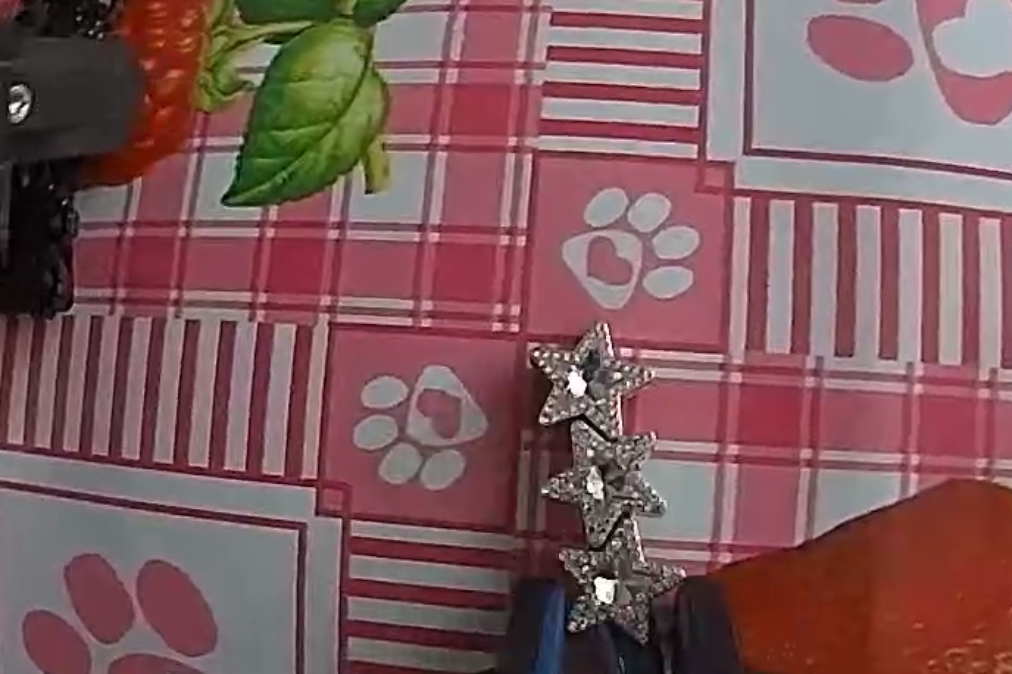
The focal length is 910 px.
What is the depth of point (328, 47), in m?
0.139
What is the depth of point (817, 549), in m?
0.126
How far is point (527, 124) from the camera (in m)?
0.136
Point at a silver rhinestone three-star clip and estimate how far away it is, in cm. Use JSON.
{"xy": [603, 481], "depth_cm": 12.6}
